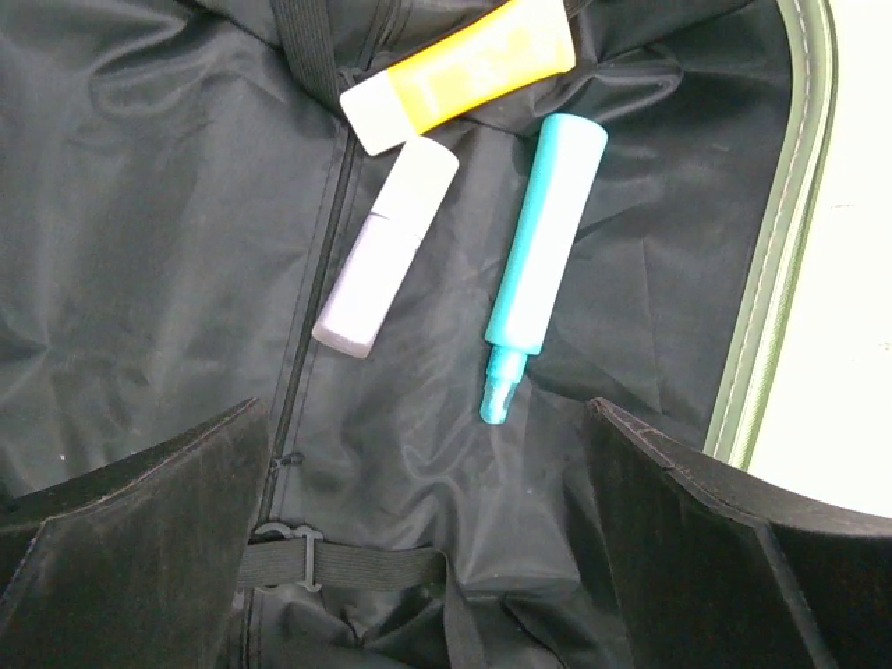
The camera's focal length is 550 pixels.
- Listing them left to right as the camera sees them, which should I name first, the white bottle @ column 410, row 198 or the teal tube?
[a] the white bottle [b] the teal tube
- [a]
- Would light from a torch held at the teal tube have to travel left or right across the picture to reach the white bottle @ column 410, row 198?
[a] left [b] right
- [a]
